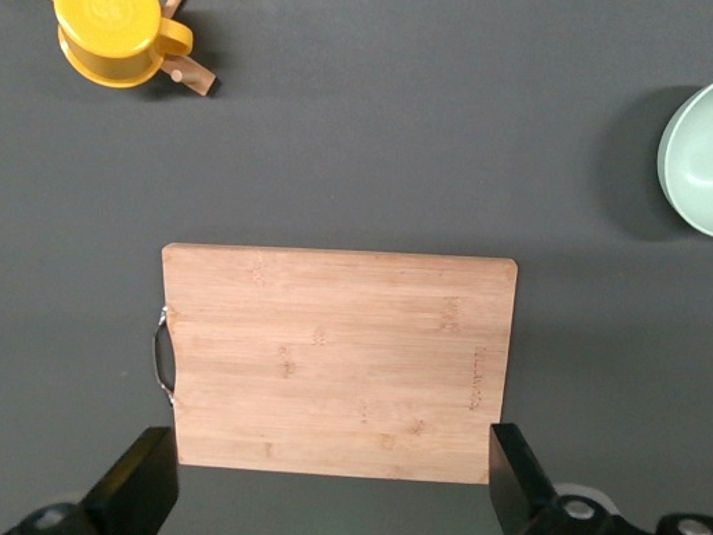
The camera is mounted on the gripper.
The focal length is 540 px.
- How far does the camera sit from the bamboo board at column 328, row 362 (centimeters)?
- Approximately 52.4cm.
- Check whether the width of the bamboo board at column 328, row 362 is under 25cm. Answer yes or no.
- no
